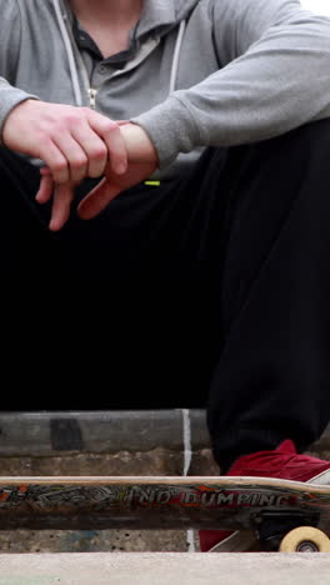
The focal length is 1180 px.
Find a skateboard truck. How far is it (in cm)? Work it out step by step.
Position in the image: (281, 525)
Endpoints: (256, 534), (319, 513)
Apparent span = √((319 − 256)² + (534 − 513)²) = 66 px
Real span ≈ 6.8 cm
Depth = focal length × real span ÷ apparent span = 1180 × 6.8 ÷ 66 = 121.6 cm
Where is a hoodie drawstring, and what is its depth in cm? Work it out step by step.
Position in the image: (176, 55)
Endpoints: (170, 93), (183, 20)
Apparent span = √((183 − 170)² + (93 − 20)²) = 74 px
Real span ≈ 10.4 cm
Depth = focal length × real span ÷ apparent span = 1180 × 10.4 ÷ 74 = 165.8 cm
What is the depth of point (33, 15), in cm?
167.1
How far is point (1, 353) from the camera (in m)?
1.582
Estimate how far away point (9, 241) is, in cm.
152.5
